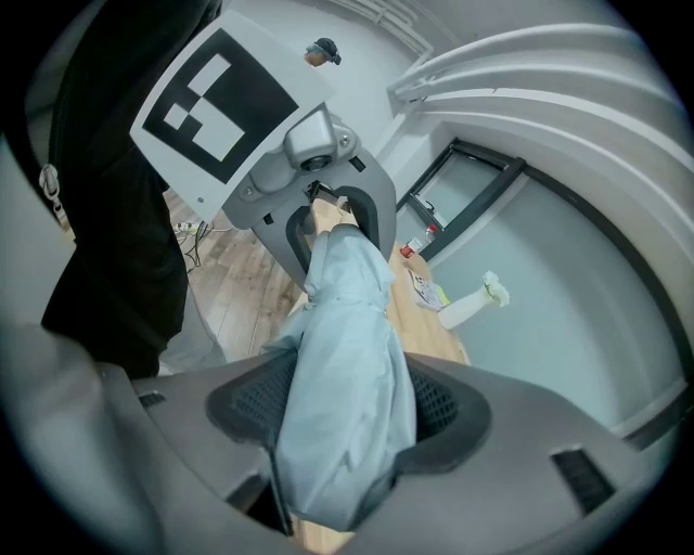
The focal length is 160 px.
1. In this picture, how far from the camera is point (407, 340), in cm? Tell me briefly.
The estimated depth of point (407, 340) from the camera is 45.9 cm.
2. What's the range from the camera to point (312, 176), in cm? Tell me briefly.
From the lens, point (312, 176) is about 9.6 cm away.
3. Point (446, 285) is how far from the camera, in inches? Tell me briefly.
The z-distance from the camera to point (446, 285) is 45.6 in.
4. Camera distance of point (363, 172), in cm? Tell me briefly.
Along the camera's viewing axis, point (363, 172) is 10.2 cm out.
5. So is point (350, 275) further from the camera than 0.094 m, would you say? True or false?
True.
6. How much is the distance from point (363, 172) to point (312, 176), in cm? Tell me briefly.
Between point (363, 172) and point (312, 176), the distance is 3.5 cm.
